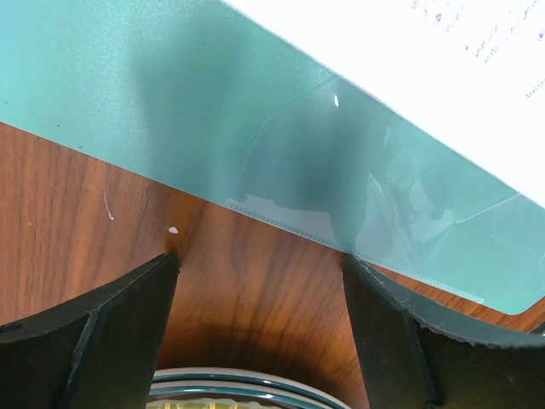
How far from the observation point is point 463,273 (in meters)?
0.16

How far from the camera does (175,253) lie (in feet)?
0.48

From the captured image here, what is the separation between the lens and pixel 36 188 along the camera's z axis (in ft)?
0.43

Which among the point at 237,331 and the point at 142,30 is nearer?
the point at 142,30

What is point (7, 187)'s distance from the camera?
130 millimetres

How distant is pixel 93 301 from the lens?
3.53 inches

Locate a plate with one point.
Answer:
(248, 394)

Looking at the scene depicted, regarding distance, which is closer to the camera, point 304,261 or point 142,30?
point 142,30

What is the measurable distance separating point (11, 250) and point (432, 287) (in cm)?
19.5

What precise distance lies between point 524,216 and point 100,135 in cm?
17.2

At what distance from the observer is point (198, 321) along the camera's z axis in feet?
0.56

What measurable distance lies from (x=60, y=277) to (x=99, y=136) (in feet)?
0.26

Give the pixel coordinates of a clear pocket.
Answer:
[341, 196]

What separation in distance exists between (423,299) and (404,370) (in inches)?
0.84

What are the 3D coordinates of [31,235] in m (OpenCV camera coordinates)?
(-0.107, 0.012, 0.142)

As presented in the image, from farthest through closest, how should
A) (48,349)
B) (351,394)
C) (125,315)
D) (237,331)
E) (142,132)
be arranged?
(351,394) > (237,331) > (142,132) > (125,315) > (48,349)

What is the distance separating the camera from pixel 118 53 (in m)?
0.10

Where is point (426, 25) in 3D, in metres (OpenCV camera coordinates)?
(0.046, -0.056, 0.101)

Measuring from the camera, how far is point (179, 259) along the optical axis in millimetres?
150
